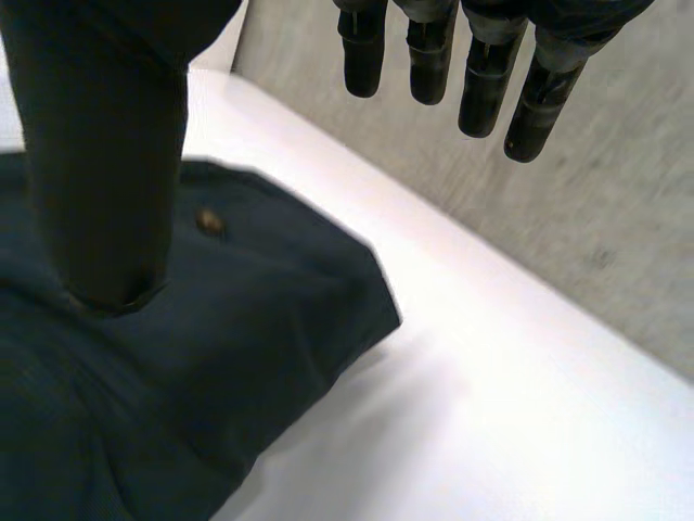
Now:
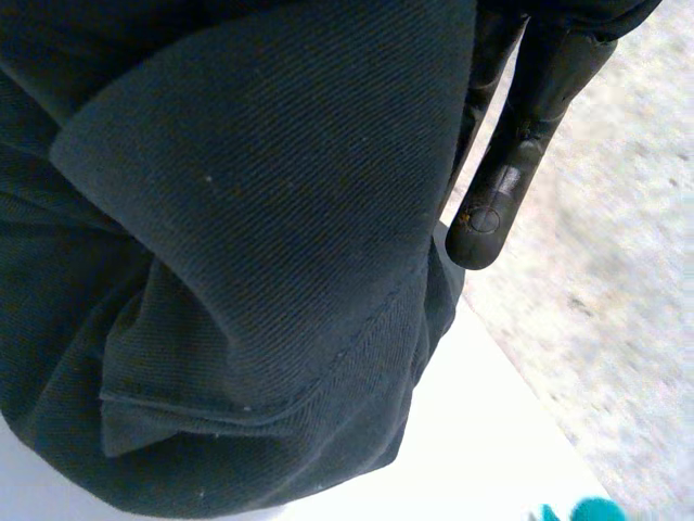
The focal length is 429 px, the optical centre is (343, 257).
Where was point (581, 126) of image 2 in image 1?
out of view
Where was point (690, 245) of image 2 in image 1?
out of view
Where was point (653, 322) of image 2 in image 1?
out of view
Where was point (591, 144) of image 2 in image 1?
out of view
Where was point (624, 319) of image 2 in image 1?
out of view
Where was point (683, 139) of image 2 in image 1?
out of view
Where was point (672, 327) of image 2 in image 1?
out of view
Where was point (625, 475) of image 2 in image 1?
out of view
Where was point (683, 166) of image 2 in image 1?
out of view
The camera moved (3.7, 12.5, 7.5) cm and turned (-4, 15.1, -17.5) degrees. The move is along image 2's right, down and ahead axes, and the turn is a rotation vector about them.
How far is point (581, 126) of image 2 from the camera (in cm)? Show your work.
Same point in image 1: out of view, so can't triangulate
Depth by eye ≈ 48.8 cm
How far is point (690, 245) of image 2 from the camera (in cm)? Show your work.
Same point in image 1: out of view, so can't triangulate
Depth by eye ≈ 45.5 cm
